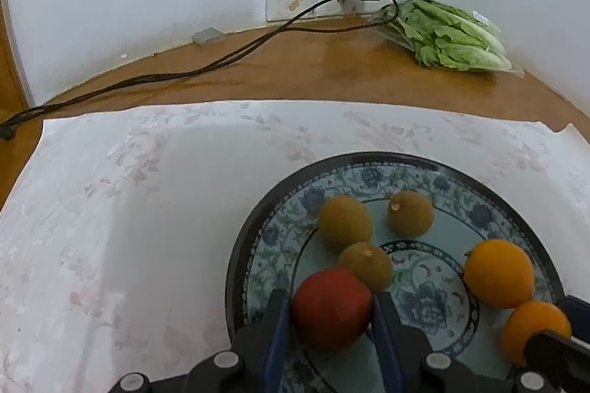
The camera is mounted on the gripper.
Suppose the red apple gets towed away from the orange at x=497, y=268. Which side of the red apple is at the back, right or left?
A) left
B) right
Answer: B
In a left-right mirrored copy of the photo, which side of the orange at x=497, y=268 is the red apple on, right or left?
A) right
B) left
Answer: A
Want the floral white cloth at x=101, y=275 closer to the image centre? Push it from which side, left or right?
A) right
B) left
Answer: B
